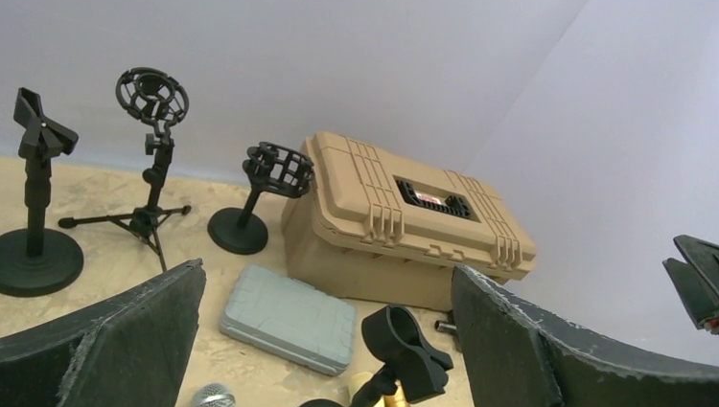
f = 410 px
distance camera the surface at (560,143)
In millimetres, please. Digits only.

955

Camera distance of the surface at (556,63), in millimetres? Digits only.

980

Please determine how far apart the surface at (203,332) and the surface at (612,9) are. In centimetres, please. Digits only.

101.9

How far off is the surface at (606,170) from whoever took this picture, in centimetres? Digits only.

86.6

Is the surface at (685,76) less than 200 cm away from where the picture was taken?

Yes.

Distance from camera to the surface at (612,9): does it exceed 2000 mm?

No.

